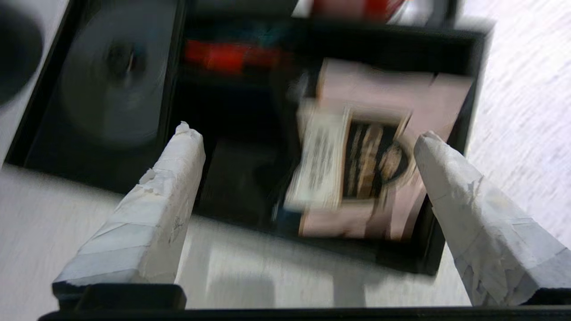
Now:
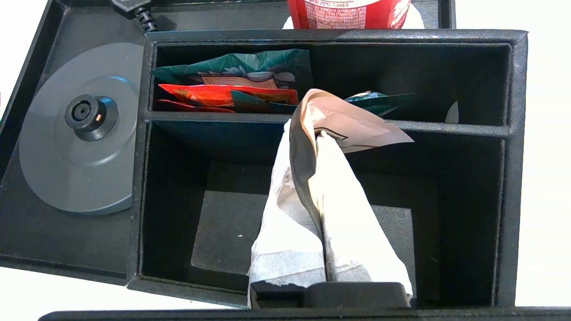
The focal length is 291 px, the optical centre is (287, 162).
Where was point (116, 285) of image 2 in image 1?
hidden
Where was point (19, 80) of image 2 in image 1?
[62, 25]
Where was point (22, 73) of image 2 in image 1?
[65, 18]
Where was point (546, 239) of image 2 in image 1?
hidden
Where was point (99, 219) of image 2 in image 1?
[125, 153]
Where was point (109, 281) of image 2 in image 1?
hidden
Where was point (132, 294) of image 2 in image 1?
hidden
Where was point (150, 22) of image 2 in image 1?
out of view
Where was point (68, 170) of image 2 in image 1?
[102, 108]
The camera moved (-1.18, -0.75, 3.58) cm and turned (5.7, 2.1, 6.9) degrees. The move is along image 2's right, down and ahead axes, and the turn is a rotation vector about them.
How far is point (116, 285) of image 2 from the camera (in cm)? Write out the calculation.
Match in image 1: hidden, so can't triangulate
Depth by eye ~ 20.6 cm
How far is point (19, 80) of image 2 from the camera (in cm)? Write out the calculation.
Match in image 1: (62, 25)
Lens distortion: small
With the camera's turn undone = (62, 25) rotated by (-5.7, -2.1, -6.9) degrees = (40, 83)
Shift in x = 40 - 19 = 21 px
Pixels from centre = 40 - 287 = -247 px
Depth = (focal length * move right - pixels from centre * move ahead) / shift = (291 * (-1.18) - (-247) * 3.58) / 21 = (-343.38 - (-884.26)) / 21 = 540.88 / 21 = 25.8 cm
